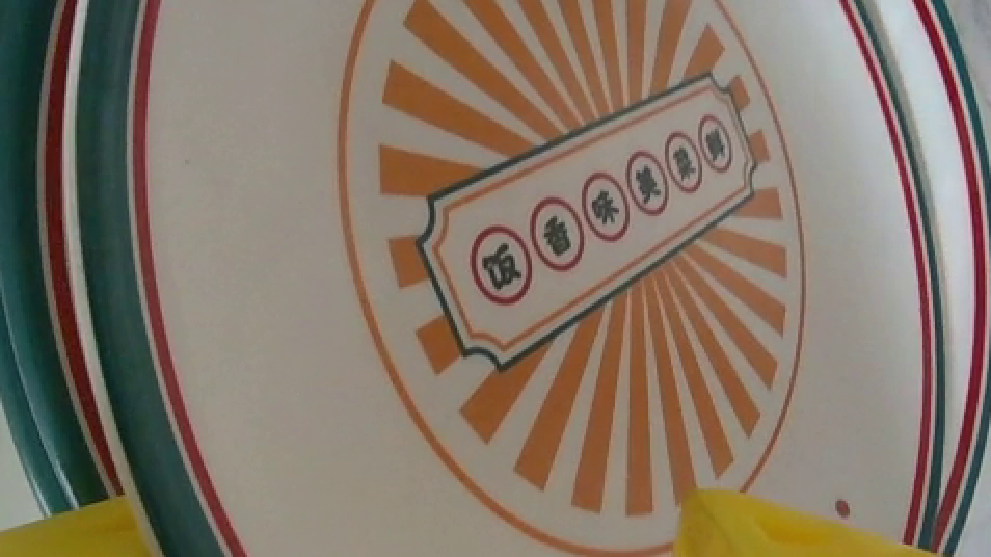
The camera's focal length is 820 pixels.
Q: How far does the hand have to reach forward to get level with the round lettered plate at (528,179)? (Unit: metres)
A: The round lettered plate at (528,179) is 0.054 metres ahead.
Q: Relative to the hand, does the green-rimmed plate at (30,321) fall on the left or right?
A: Left!
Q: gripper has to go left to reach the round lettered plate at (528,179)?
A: no
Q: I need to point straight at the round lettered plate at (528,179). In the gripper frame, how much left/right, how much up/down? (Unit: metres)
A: Aligning the claw with the round lettered plate at (528,179) in the end effector's frame takes 0.011 metres to the right and 0.021 metres up.
